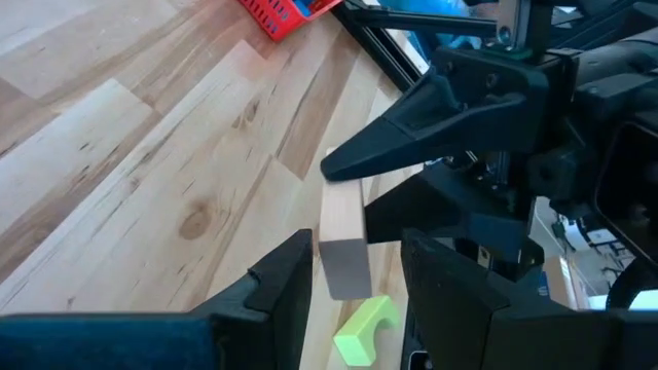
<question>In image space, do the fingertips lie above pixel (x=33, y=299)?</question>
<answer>yes</answer>
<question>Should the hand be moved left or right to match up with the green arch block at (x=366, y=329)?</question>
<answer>right</answer>
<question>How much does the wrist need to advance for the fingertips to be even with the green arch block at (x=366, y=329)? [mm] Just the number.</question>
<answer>133</answer>
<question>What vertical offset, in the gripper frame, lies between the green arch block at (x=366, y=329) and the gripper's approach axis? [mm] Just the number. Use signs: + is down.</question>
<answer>159</answer>
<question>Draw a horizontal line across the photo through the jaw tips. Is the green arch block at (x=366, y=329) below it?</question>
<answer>yes</answer>
